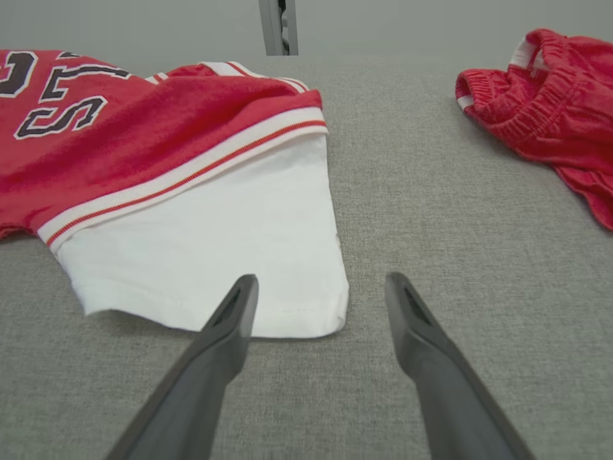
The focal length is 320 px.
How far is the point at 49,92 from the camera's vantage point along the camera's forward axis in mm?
216

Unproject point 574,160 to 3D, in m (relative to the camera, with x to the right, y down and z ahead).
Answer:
(0.162, -0.043, 0.185)

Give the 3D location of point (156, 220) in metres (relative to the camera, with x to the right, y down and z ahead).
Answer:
(-0.081, -0.005, 0.171)

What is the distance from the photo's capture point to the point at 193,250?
15.8cm

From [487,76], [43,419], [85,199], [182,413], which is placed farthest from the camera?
[487,76]

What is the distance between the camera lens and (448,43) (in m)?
0.641

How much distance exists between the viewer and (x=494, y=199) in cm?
17.8

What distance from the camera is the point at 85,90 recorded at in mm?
212

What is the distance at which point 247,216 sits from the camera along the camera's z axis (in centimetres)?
17.1

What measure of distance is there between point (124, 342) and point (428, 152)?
20.2 centimetres

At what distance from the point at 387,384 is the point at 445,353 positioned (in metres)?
0.052

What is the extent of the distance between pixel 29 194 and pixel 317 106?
0.174 m

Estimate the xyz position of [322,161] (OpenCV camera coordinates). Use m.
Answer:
(0.009, -0.042, 0.194)

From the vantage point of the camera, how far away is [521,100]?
186 mm

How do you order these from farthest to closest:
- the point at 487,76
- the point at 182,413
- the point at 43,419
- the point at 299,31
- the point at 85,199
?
the point at 299,31, the point at 487,76, the point at 85,199, the point at 43,419, the point at 182,413

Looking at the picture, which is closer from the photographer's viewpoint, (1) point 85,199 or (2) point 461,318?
(2) point 461,318

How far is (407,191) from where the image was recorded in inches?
7.20

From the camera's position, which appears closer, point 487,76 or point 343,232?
point 343,232

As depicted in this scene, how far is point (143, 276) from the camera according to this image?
0.482 feet

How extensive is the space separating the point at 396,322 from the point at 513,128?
0.164 m

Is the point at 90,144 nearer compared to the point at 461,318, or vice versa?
the point at 461,318

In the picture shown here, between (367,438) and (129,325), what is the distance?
0.358 feet

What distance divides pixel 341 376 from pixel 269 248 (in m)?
0.070
